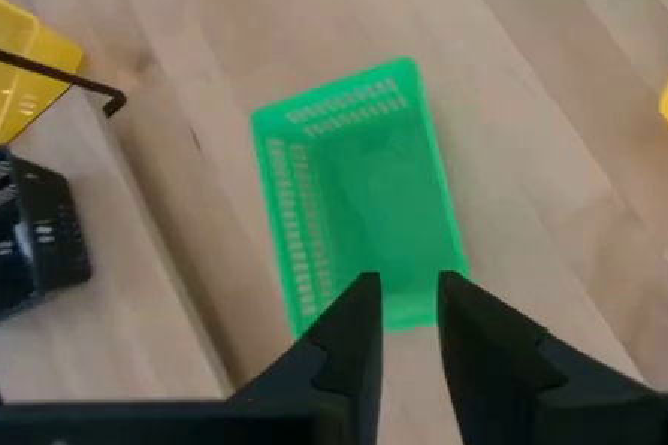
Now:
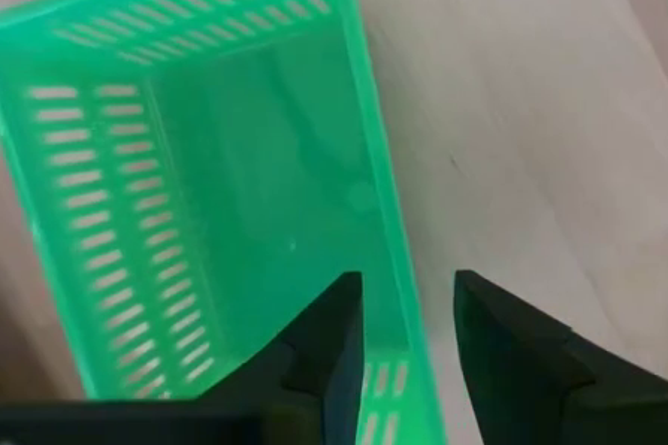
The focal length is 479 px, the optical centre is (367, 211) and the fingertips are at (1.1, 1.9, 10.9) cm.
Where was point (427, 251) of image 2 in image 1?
[468, 225]
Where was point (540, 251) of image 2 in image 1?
[522, 218]
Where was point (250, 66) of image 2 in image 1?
[365, 135]
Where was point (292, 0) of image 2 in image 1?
[390, 99]
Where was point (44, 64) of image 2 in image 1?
[274, 129]
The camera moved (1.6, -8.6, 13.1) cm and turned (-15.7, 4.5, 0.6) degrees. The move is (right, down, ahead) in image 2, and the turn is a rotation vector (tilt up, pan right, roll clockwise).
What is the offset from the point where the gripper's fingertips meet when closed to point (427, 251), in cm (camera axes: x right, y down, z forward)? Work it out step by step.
Same point in image 1: (468, 225)
Lens distortion: small
With the camera's turn undone = (468, 225) rotated by (15.7, -4.5, -0.6) degrees = (431, 91)
Shift in y = 91 - 251 = -160 px
Pixels from centre = 91 - 211 = -120 px
Depth = (focal length * move down - pixels from centre * move ahead) / shift = (479 * (-8.6) - (-120) * 13.1) / (-160) = (-4119.4 - (-1572)) / (-160) = -2547.4 / (-160) = 15.9 cm
Right of the camera = (x - centre x) * depth / focal length = (427 - 367) * 15.9 / 479 = 2.0 cm
Down from the camera = (y - centre y) * depth / focal length = (251 - 211) * 15.9 / 479 = 1.3 cm
From the fingertips = (right, down, depth) - fingertips = (2.0, 1.3, 15.9) - (1.1, 1.9, 10.9) = (0.9, -0.6, 5.0) cm
If I closed now, would that point be between the fingertips? no
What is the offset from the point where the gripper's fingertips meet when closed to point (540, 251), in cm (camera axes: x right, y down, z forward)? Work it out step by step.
Same point in image 1: (522, 218)
Lens distortion: small
With the camera's turn undone = (522, 218) rotated by (15.7, -4.5, -0.6) degrees = (485, 84)
Shift in y = 84 - 251 = -167 px
Pixels from centre = 84 - 211 = -127 px
Depth = (focal length * move down - pixels from centre * move ahead) / shift = (479 * (-8.6) - (-127) * 13.1) / (-167) = (-4119.4 - (-1663.7)) / (-167) = -2455.7 / (-167) = 14.7 cm
Right of the camera = (x - centre x) * depth / focal length = (540 - 367) * 14.7 / 479 = 5.3 cm
Down from the camera = (y - centre y) * depth / focal length = (251 - 211) * 14.7 / 479 = 1.2 cm
From the fingertips = (right, down, depth) - fingertips = (5.3, 1.2, 14.7) - (1.1, 1.9, 10.9) = (4.2, -0.7, 3.8) cm
If I closed now, would that point be between the fingertips? no
